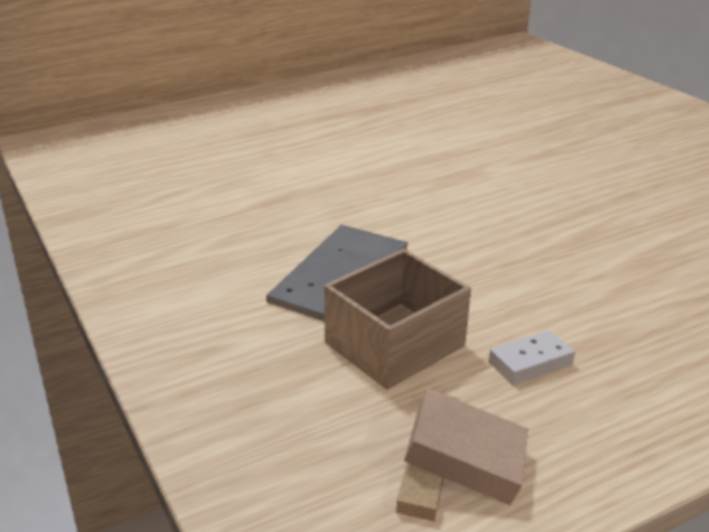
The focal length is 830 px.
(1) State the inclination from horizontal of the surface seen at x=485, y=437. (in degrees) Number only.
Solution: 15
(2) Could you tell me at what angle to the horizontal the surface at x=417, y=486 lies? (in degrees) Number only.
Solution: 0
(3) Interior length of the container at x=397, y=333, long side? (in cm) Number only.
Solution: 10
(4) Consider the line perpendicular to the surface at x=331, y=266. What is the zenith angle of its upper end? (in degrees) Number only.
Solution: 0
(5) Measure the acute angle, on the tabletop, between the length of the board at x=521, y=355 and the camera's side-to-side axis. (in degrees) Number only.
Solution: 28
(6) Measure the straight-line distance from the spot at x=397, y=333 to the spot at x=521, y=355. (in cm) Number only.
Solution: 13
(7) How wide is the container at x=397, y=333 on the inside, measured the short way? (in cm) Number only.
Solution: 8
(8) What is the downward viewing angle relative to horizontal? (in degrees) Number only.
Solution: 33
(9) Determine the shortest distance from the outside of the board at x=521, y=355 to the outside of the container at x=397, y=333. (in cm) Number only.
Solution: 3
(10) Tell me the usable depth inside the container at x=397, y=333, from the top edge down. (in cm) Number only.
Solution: 7
